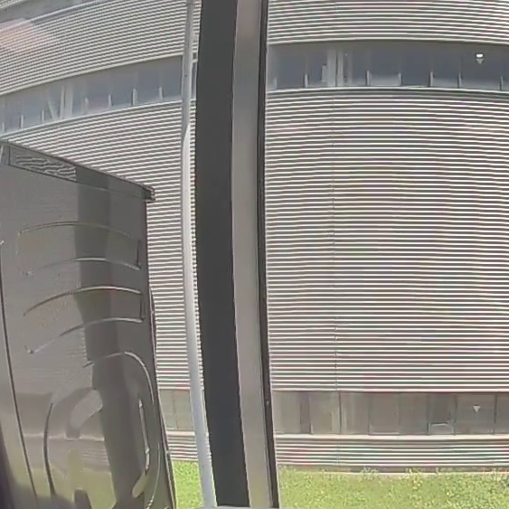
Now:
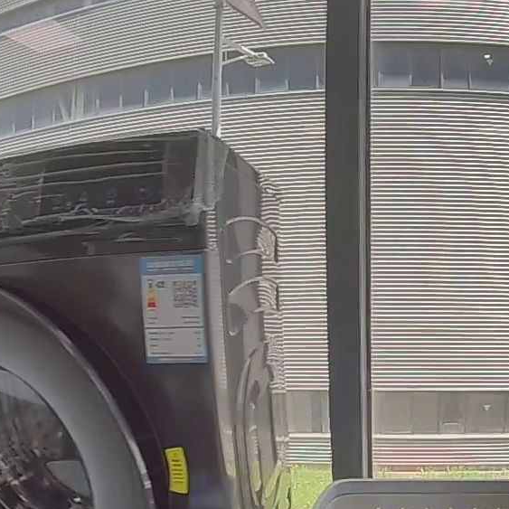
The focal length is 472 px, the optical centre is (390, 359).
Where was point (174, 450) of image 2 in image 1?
out of view
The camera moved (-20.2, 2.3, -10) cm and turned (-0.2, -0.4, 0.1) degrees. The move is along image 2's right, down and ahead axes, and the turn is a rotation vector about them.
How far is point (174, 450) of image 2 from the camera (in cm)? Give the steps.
Same point in image 1: out of view, so can't triangulate
Depth ≈ 49.7 cm
